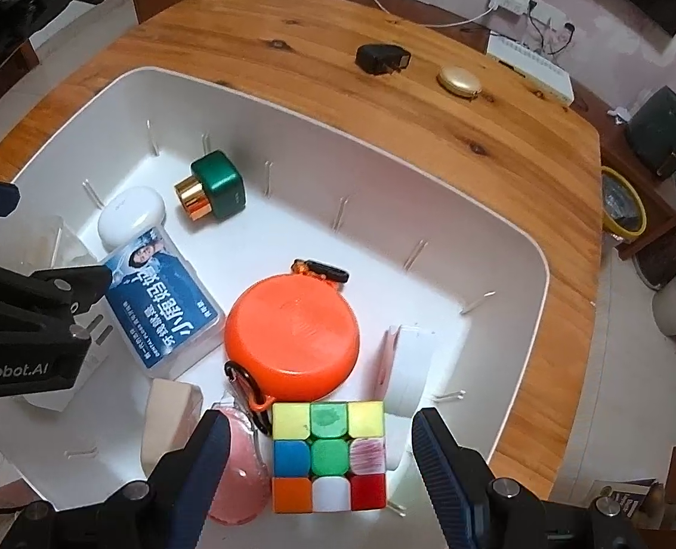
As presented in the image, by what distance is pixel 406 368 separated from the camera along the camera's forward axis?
0.178 metres

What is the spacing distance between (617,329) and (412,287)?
125.9 cm

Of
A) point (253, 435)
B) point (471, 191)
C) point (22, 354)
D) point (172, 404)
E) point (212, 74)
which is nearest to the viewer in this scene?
point (22, 354)

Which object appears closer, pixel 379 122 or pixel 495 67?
pixel 379 122

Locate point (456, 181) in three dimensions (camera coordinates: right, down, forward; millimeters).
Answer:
(105, -84, 311)

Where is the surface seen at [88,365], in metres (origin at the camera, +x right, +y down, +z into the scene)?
(-0.161, 0.054, 0.193)

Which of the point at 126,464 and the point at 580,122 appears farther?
the point at 580,122

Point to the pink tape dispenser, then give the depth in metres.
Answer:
(237, 481), 0.173 metres

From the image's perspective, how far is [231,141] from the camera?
0.240 metres

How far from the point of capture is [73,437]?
0.177 meters

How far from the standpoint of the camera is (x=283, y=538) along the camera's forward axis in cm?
17.5

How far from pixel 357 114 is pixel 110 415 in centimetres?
32.2

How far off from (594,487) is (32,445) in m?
1.294

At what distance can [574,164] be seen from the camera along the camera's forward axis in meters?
0.365

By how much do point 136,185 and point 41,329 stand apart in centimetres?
22.4

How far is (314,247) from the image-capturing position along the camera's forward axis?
25.9 cm

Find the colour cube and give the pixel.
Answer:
(329, 457)

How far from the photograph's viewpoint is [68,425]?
0.593 feet

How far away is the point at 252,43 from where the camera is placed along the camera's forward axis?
0.370 m
